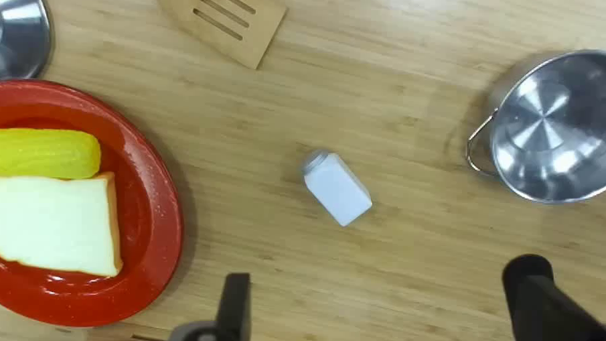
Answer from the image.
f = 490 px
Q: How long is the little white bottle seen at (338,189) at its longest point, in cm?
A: roughly 7.1 cm
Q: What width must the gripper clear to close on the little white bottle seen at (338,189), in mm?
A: roughly 41 mm
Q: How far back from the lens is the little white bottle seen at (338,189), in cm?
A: roughly 44.7 cm
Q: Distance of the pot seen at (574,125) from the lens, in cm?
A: roughly 43.4 cm
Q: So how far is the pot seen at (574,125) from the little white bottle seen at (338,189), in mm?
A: roughly 215 mm
